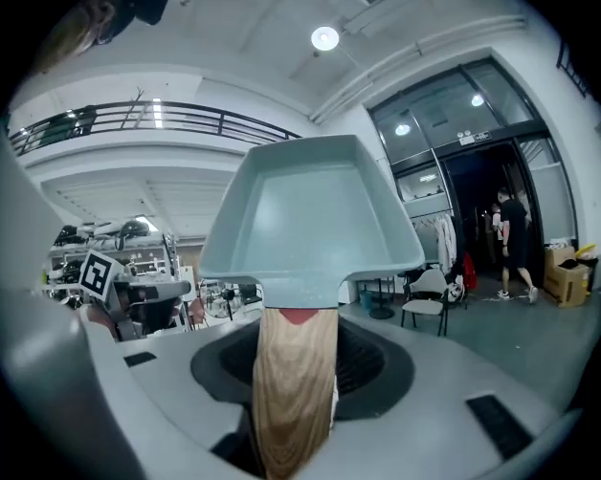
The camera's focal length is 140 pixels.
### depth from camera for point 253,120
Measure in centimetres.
about 223.1 centimetres

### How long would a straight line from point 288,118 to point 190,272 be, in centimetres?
about 663.2 centimetres

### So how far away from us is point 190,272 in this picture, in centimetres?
about 524.2 centimetres

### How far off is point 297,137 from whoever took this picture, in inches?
about 113.9 inches

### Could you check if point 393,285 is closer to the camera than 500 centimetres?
yep

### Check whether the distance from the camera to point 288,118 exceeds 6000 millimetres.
nope

